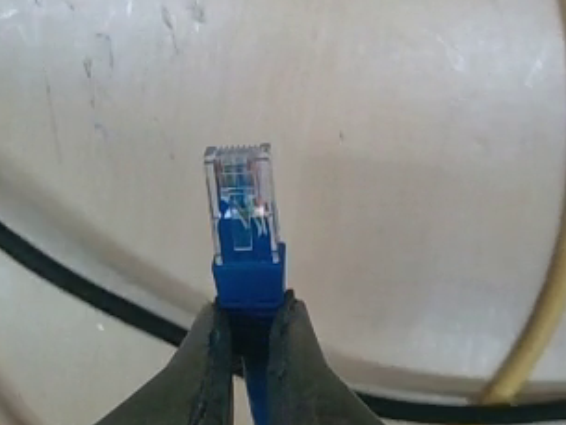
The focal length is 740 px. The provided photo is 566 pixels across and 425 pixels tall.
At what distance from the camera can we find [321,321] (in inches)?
8.38

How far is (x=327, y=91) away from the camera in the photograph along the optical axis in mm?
202

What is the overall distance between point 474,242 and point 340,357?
0.051 meters

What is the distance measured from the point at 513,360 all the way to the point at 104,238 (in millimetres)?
123

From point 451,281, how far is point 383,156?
41mm

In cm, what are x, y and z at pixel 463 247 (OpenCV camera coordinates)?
(5.1, 1.0, 20.8)

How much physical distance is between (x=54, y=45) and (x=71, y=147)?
0.028 meters

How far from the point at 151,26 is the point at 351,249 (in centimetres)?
8.3

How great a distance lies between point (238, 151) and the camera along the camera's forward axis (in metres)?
0.124

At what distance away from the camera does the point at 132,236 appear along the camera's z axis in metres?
0.210

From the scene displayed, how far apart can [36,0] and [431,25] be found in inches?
4.23

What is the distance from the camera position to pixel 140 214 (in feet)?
0.685

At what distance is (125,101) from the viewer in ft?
0.668

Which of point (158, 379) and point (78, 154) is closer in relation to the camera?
point (158, 379)

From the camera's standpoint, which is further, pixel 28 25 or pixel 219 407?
pixel 28 25

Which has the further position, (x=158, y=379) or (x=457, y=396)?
(x=457, y=396)

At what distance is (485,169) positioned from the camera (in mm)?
204

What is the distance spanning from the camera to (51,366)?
0.217m

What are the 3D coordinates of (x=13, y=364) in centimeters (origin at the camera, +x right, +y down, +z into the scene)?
(-8.0, 4.5, 21.7)

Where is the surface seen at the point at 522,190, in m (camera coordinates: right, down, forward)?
(0.067, -0.006, 0.205)

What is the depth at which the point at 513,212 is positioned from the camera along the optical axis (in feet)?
0.676
